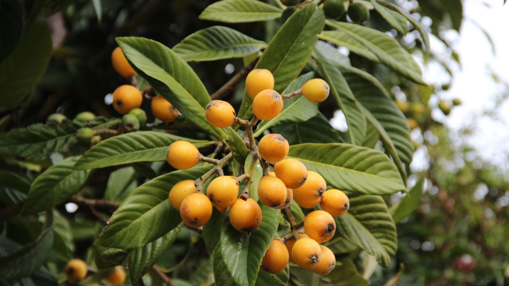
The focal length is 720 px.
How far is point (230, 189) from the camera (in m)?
0.673
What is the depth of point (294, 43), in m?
0.796
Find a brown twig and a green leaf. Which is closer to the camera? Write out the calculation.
Brown twig: pixel (234, 81), depth ≈ 89.2 cm
Green leaf: pixel (131, 149), depth ≈ 78.4 cm
Compare the depths: 78.4 < 89.2
Closer: green leaf
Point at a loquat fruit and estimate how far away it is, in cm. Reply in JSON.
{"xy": [310, 191], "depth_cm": 70.5}
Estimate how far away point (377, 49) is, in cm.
84.7
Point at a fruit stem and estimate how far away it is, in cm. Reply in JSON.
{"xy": [212, 172], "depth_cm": 72.2}
